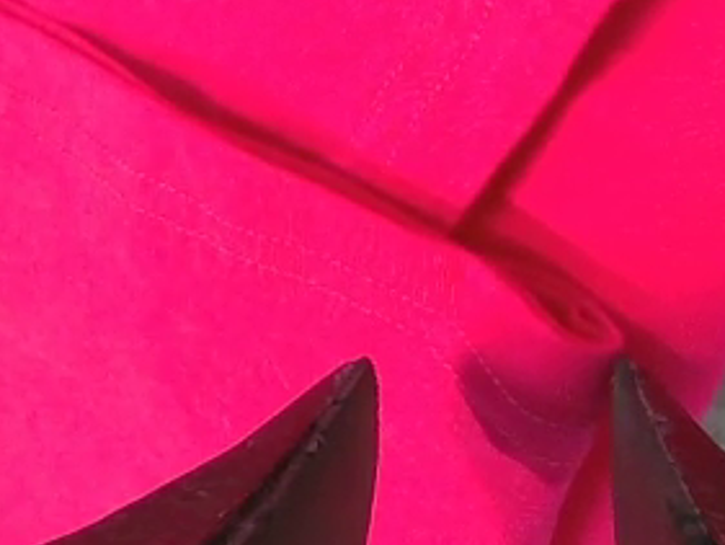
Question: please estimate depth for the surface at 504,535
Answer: Relative to the camera, the surface at 504,535 sits at a depth of 17.7 cm.

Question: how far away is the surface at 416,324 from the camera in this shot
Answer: The distance from the camera to the surface at 416,324 is 17.4 cm.

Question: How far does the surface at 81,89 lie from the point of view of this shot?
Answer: Relative to the camera, the surface at 81,89 sits at a depth of 20.4 cm.

